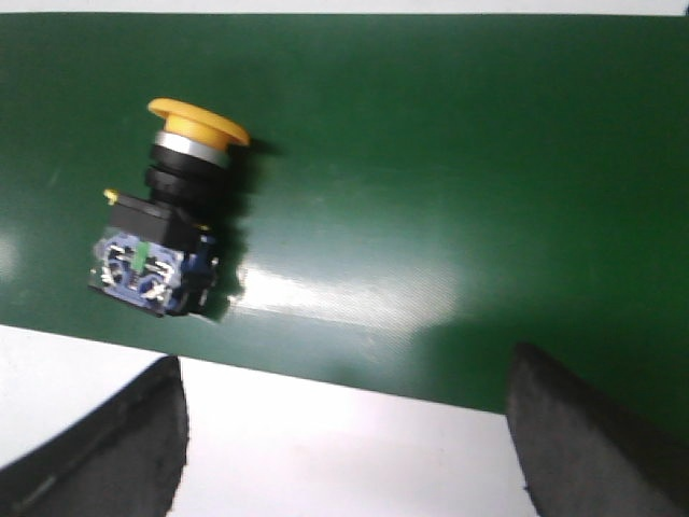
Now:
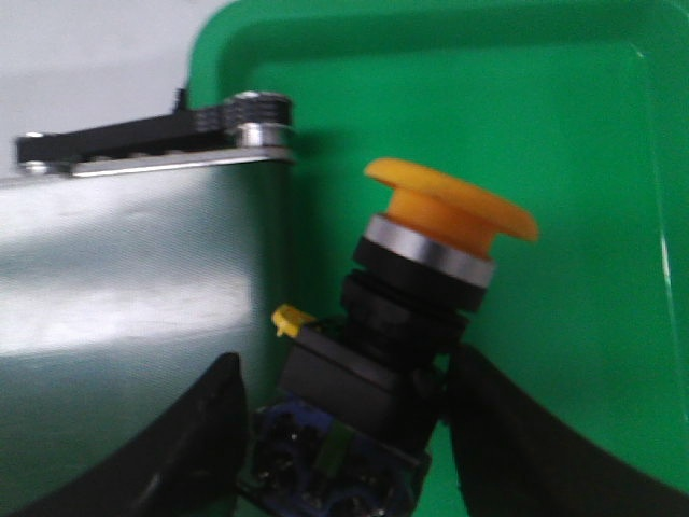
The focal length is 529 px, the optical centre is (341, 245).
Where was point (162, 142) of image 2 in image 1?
out of view
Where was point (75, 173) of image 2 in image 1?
out of view
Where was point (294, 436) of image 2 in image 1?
moved
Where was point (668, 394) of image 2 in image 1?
out of view
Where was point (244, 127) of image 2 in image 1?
out of view
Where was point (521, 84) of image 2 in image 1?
out of view
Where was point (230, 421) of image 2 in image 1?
on the gripper
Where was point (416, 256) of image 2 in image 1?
moved
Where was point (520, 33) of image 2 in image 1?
out of view
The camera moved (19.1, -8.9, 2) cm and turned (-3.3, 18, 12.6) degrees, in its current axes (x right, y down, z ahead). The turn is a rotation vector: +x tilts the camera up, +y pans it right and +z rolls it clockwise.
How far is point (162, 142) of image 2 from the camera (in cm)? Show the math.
Match in image 1: out of view, so can't triangulate
Depth: about 21.5 cm
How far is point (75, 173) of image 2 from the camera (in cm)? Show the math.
Match in image 1: out of view, so can't triangulate
Depth: about 20.2 cm
